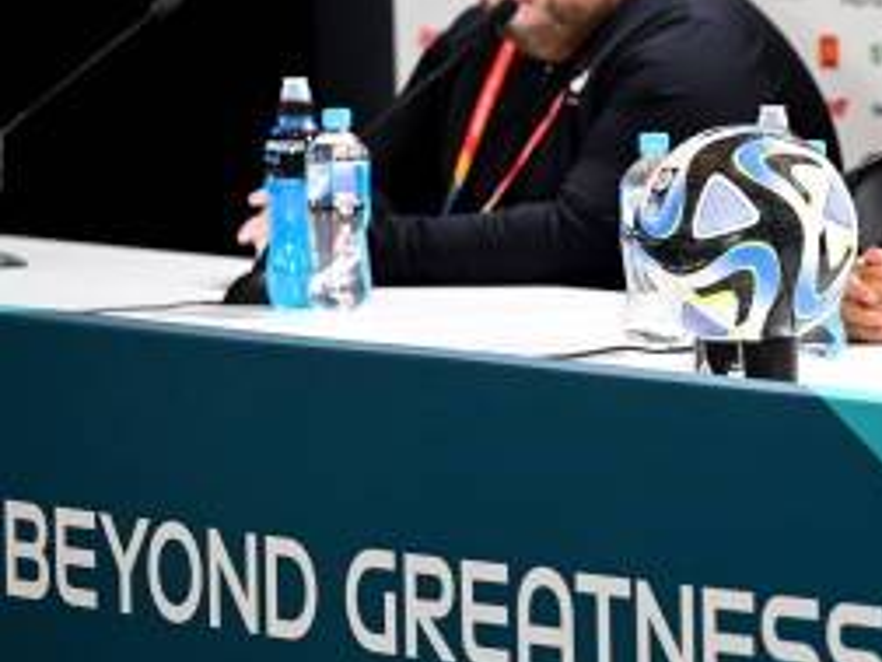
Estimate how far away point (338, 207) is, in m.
8.711
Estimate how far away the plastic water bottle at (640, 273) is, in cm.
758.4
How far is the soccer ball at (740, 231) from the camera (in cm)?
719.1
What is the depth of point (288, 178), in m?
8.586
